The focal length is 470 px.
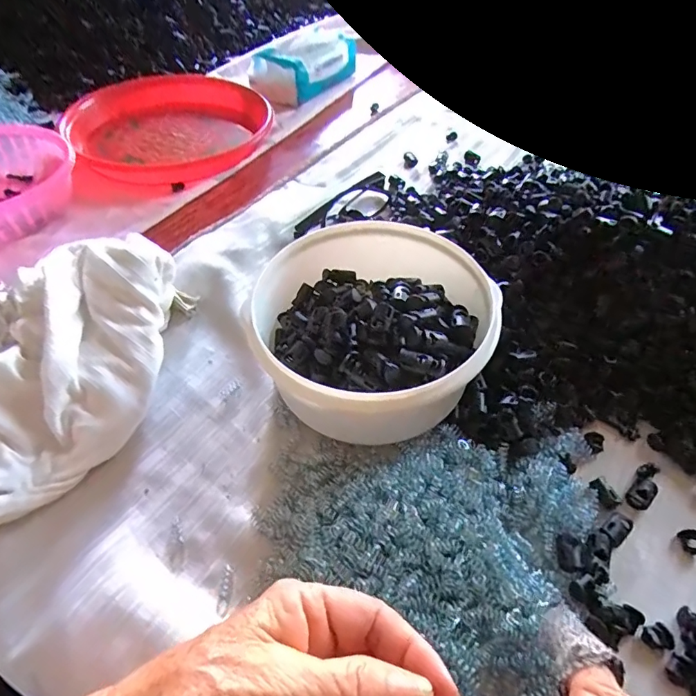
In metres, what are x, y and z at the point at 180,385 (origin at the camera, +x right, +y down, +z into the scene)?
(-0.131, 0.029, 0.366)

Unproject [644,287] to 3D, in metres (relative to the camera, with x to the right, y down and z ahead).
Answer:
(0.222, -0.045, 0.352)

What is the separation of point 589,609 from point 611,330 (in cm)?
19.6

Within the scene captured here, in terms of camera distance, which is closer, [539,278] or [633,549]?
[633,549]

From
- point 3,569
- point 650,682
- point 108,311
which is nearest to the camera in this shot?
point 650,682

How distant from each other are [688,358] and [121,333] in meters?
0.415

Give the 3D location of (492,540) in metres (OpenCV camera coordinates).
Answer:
(0.083, 0.110, 0.268)

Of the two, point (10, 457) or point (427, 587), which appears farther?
point (10, 457)

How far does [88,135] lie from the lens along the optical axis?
2.111ft

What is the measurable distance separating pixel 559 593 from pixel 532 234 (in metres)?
0.257

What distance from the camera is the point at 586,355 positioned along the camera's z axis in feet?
1.167

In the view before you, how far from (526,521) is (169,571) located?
217 millimetres

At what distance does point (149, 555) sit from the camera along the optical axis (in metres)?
0.283

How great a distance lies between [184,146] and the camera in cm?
61.3

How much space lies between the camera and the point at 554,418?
12.74 inches

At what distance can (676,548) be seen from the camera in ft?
0.952

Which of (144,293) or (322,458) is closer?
(322,458)

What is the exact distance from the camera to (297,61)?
2.080ft

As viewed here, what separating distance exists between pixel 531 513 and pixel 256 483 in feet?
0.578

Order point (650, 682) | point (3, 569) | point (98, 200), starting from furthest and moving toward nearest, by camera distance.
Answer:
1. point (98, 200)
2. point (3, 569)
3. point (650, 682)

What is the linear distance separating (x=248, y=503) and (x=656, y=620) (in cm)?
24.5

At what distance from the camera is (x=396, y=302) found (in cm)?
30.8

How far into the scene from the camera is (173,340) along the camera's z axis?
39.9cm
